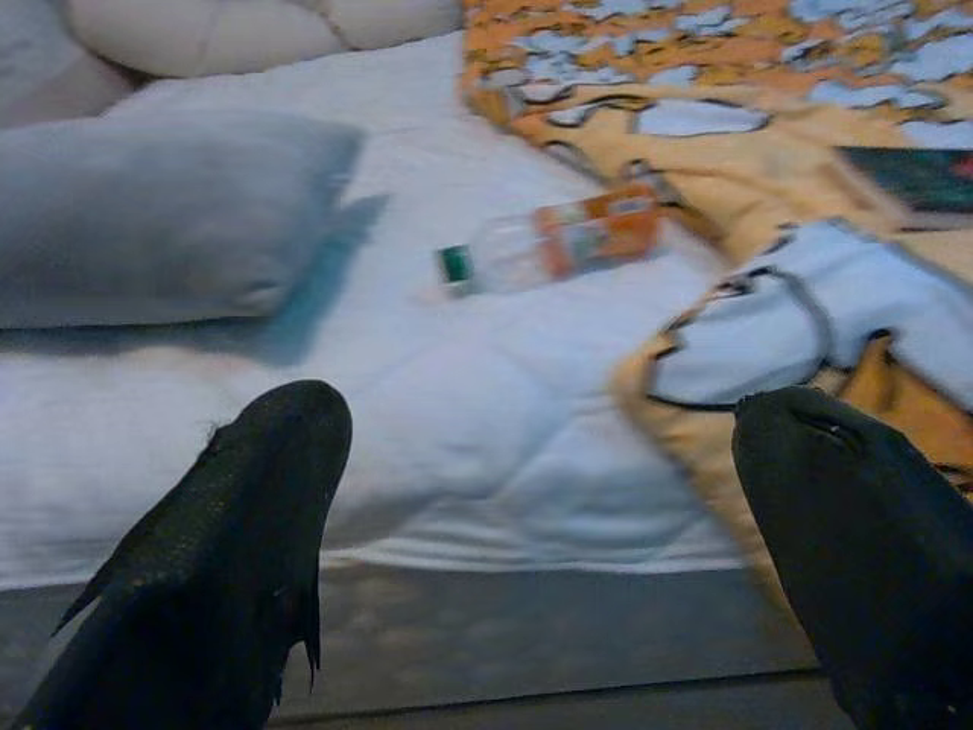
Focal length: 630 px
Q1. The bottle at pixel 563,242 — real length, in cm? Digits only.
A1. 17.3

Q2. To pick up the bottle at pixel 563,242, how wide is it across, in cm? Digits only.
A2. 5.6

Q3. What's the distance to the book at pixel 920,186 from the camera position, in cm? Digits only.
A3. 45.8

